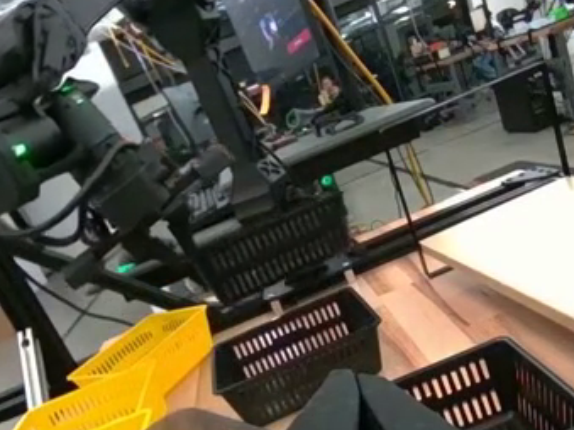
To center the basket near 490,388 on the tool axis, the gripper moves 11.3 centimeters right and 13.3 centimeters down.
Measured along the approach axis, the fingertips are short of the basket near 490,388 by 23.0 centimeters.
